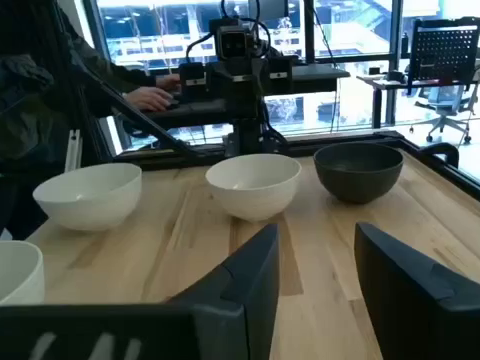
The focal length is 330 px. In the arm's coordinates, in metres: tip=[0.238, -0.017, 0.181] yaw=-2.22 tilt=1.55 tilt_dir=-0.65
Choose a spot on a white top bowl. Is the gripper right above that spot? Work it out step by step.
White top bowl: at (2, 263)
Where the gripper would land: below the image
Offset right in the image ≈ -0.331 m
Offset up in the image ≈ 0.197 m
Image right, in the arm's axes = (cos(yaw), sin(yaw)) = (cos(-2.22), sin(-2.22)) = (-0.605, -0.797)
Image up, in the arm's axes = (-sin(yaw), cos(yaw)) = (0.797, -0.605)
Move = offset right * image right + offset up * image up = -0.331 * (-0.605, -0.797) + 0.197 * (0.797, -0.605) = (0.357, 0.145) m
Goal = tip + move = (0.238, -0.017) + (0.357, 0.145) = (0.595, 0.128) m
Distance to move = sqrt(0.357^2 + 0.145^2) = 0.385 m
Lined up (within 0.02 m)? 0.385 >= 0.02, so no
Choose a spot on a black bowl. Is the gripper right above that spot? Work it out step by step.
Black bowl: at (356, 184)
Where the gripper would land: below the image
Offset right in the image ≈ 0.086 m
Offset up in the image ≈ 0.371 m
Image right, in the arm's axes = (cos(yaw), sin(yaw)) = (cos(-2.22), sin(-2.22)) = (-0.605, -0.797)
Image up, in the arm's axes = (-sin(yaw), cos(yaw)) = (0.797, -0.605)
Move = offset right * image right + offset up * image up = 0.086 * (-0.605, -0.797) + 0.371 * (0.797, -0.605) = (0.244, -0.293) m
Goal = tip + move = (0.238, -0.017) + (0.244, -0.293) = (0.482, -0.310) m
Distance to move = sqrt(0.244^2 + (-0.293)^2) = 0.381 m
Lined up (within 0.02 m)? 0.381 >= 0.02, so no
